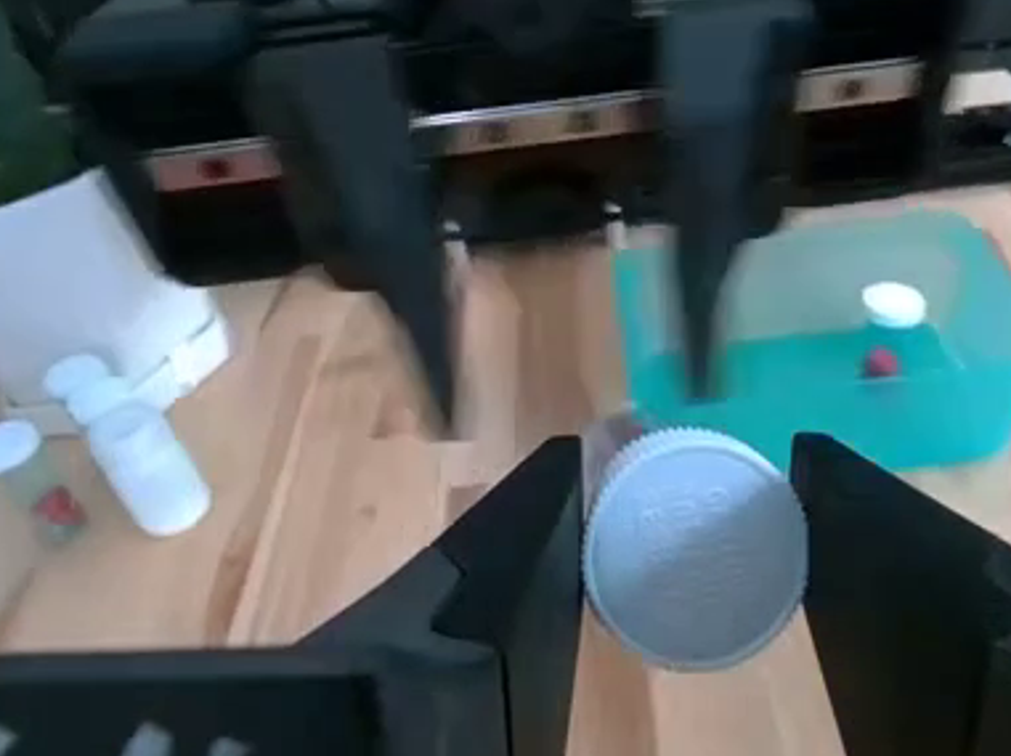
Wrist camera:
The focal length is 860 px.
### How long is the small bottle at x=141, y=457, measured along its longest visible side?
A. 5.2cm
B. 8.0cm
B

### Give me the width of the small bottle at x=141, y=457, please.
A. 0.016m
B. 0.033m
B

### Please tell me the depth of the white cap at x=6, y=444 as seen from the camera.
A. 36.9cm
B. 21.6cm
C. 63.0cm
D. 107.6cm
A

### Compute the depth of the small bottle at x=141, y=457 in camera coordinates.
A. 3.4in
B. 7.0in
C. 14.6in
C

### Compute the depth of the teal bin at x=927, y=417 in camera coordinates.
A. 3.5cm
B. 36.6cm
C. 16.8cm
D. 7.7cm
B

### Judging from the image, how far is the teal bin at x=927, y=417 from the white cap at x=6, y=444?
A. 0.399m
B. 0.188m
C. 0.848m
A

